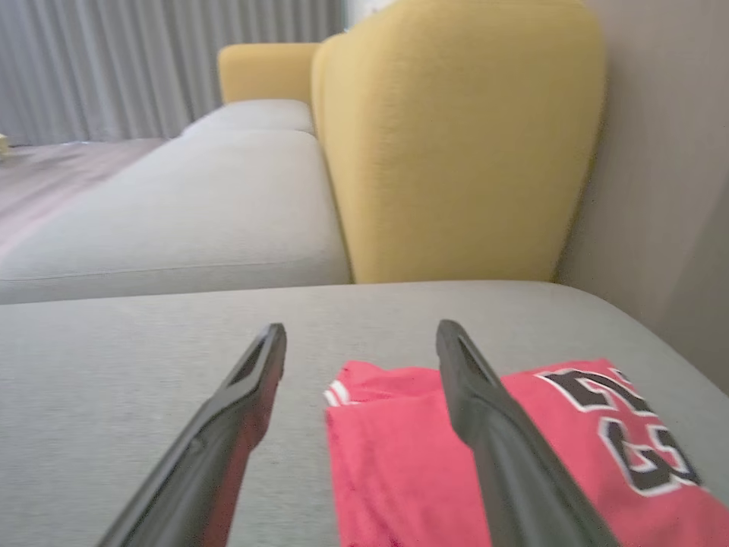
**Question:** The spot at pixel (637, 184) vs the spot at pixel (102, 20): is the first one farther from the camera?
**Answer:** No.

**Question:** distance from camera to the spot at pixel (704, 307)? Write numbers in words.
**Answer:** Forty-three centimetres.

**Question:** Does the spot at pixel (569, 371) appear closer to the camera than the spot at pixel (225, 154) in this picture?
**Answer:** Yes.

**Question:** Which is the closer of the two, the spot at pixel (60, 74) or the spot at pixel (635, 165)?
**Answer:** The spot at pixel (635, 165).

